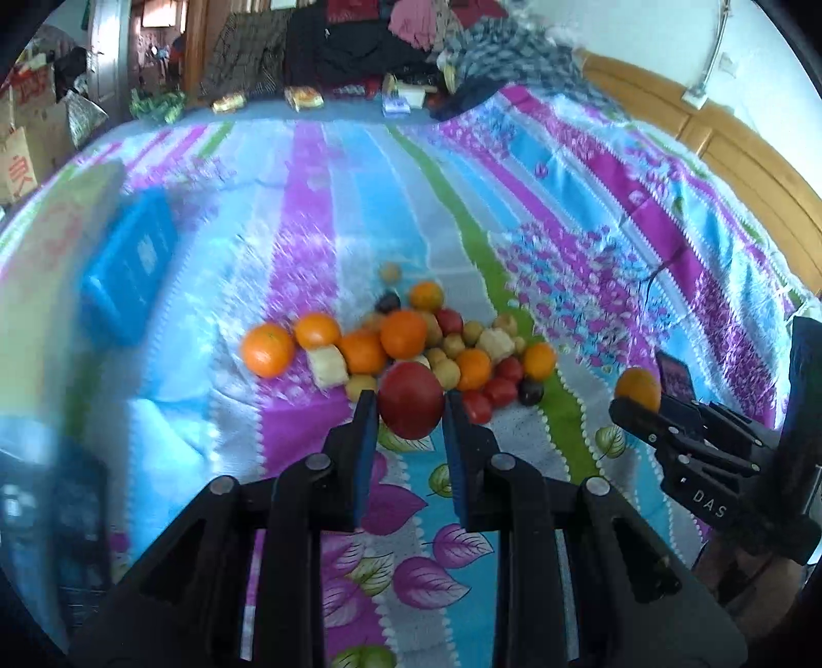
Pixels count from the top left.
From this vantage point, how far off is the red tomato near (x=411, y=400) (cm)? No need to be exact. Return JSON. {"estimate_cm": 11}
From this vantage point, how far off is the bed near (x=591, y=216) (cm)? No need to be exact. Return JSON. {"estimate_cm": 53}
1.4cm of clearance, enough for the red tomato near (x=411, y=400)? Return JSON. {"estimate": false}
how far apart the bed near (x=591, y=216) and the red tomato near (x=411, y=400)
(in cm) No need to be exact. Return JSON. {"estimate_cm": 61}
